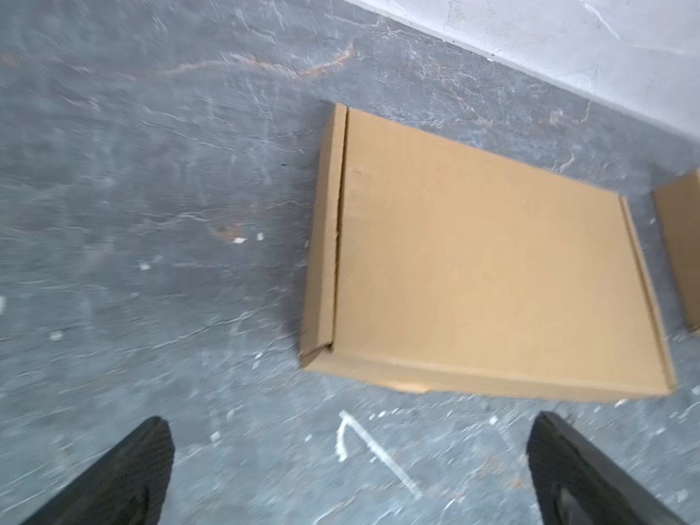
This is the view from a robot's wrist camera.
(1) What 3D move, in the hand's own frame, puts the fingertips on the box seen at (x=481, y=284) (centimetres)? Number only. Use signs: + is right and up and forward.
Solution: [9.0, -5.3, 14.5]
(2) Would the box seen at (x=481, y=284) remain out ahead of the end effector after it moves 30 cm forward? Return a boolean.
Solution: False
